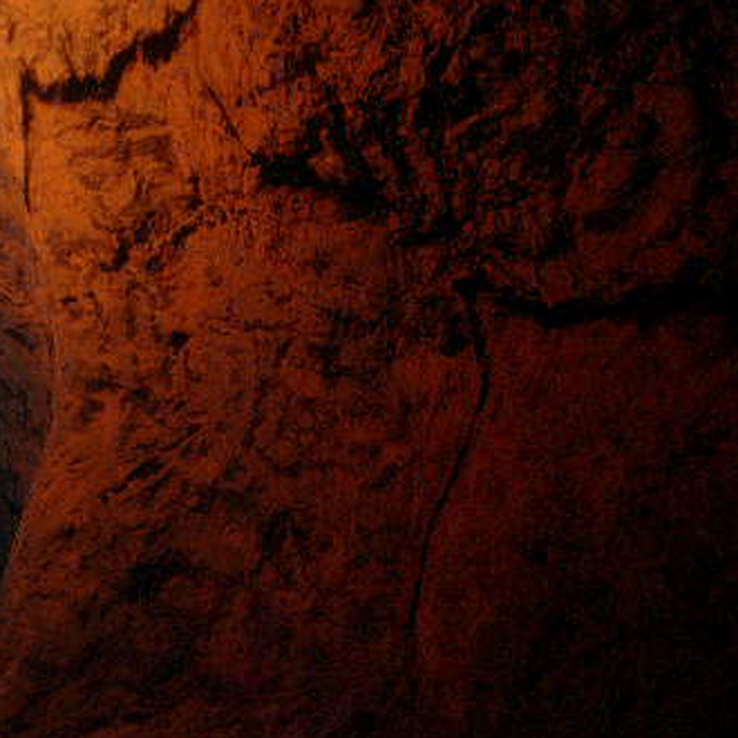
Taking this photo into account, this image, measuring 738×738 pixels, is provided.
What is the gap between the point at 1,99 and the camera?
3371 millimetres

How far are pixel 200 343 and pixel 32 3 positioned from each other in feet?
4.92

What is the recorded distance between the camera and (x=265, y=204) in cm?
247

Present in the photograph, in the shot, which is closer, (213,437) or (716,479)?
(716,479)

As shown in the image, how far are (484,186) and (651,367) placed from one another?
641mm

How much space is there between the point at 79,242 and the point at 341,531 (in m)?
1.73

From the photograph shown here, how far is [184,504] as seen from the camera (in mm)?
3167

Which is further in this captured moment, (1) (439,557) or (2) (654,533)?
(1) (439,557)

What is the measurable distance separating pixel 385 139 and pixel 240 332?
3.89 ft

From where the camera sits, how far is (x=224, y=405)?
3.05 metres

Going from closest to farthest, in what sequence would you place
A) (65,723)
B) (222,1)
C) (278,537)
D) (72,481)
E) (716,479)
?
(716,479), (222,1), (278,537), (65,723), (72,481)

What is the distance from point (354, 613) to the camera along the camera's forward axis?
2371mm

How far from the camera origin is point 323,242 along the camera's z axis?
7.63 ft

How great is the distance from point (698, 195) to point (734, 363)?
0.36m

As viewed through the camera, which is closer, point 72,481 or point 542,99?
point 542,99

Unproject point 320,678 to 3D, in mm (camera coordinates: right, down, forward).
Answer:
(-154, 1076, 2486)

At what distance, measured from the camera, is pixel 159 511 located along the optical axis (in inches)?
125

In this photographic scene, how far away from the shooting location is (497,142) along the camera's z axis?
5.69 ft

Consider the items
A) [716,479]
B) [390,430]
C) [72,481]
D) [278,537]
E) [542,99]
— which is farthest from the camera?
[72,481]

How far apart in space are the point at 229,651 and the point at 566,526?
1.85m

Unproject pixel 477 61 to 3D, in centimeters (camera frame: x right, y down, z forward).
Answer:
(27, -73, 172)

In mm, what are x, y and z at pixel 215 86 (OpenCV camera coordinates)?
(-460, -878, 2341)

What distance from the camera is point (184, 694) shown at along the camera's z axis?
2952mm
